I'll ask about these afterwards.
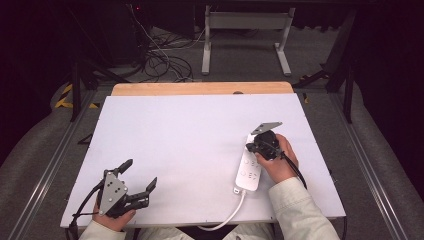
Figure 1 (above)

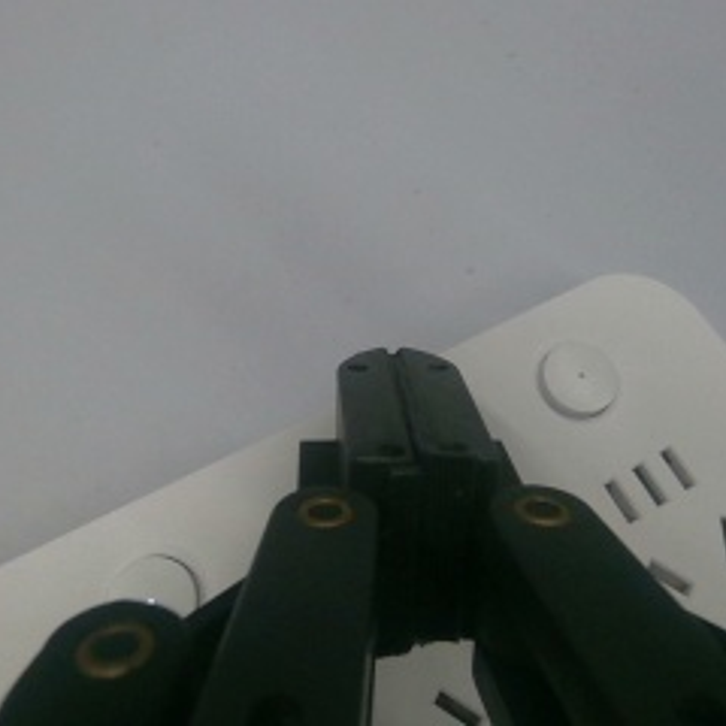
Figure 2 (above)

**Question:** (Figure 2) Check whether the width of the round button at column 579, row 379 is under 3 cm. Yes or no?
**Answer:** Yes.

